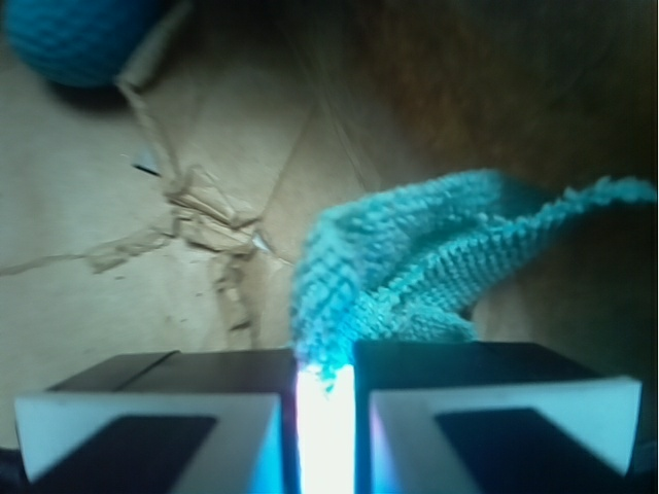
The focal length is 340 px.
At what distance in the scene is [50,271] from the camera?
7.9 centimetres

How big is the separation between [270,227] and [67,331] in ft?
0.18

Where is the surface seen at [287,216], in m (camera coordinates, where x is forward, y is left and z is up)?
(0.094, 0.007, 0.010)

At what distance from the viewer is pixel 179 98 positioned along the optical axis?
94 millimetres

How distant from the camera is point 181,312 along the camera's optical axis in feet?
0.27

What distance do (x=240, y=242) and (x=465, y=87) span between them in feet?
0.24

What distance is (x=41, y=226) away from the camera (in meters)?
0.08

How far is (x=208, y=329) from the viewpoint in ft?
0.27

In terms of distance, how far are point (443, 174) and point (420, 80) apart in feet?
0.09

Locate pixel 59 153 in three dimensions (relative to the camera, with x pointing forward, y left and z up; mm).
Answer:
(87, 68, 26)

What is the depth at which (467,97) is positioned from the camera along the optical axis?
0.291ft

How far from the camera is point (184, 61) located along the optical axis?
94 millimetres

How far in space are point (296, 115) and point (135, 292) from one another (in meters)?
0.07

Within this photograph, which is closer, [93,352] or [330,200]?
[93,352]

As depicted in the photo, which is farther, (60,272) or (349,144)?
(349,144)

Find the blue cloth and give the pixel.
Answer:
(412, 272)

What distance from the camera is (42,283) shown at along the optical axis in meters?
0.08
